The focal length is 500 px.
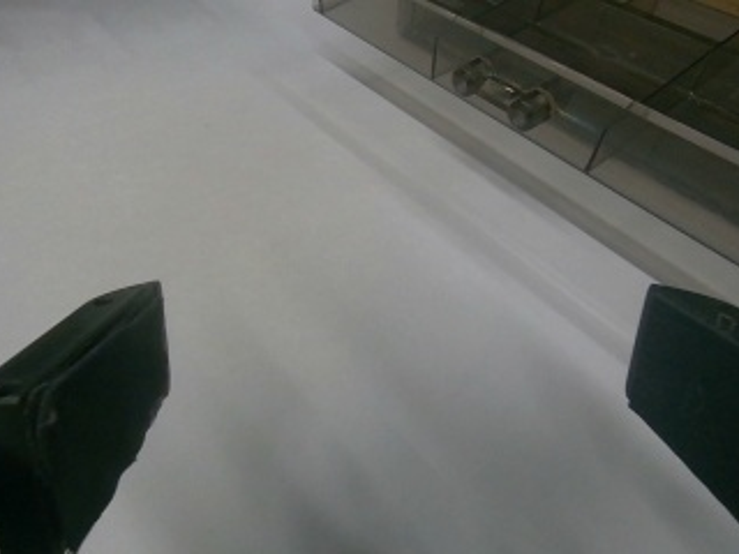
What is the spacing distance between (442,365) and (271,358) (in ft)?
0.180

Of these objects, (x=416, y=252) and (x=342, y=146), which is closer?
(x=416, y=252)

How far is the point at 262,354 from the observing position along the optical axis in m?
0.161

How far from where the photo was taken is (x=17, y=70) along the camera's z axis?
0.835 feet

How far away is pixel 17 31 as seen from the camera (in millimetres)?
278

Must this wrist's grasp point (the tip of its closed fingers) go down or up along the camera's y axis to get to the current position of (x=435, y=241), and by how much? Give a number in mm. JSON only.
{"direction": "up", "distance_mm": 22}

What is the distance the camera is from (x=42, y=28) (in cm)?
28.0

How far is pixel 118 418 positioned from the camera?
72 millimetres

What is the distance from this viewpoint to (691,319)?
77 mm

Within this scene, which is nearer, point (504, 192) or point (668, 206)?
point (668, 206)

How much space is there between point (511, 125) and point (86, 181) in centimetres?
17.2

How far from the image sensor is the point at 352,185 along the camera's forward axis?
8.29 inches

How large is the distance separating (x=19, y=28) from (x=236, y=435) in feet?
0.936

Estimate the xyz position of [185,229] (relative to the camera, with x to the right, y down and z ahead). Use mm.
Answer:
(-72, -18, 192)

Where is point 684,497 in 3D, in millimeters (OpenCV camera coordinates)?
(86, 61, 141)

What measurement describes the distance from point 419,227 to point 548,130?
0.057 metres

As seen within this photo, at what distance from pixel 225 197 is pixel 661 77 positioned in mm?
178

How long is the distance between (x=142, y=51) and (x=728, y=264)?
29.6 centimetres

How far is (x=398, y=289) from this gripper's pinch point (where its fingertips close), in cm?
6.7

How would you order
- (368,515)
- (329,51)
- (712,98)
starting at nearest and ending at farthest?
1. (368,515)
2. (712,98)
3. (329,51)

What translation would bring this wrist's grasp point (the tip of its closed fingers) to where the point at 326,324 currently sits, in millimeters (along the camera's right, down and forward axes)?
(-18, 7, 57)

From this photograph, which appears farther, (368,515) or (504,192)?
(504,192)

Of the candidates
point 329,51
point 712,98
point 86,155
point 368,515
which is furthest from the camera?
point 329,51

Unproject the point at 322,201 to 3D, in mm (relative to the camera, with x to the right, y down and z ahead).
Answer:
(-19, -31, 204)

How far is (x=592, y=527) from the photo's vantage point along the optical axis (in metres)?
0.135

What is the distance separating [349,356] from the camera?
0.162 m

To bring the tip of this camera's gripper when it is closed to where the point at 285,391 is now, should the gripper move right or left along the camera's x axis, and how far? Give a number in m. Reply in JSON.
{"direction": "left", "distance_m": 0.029}
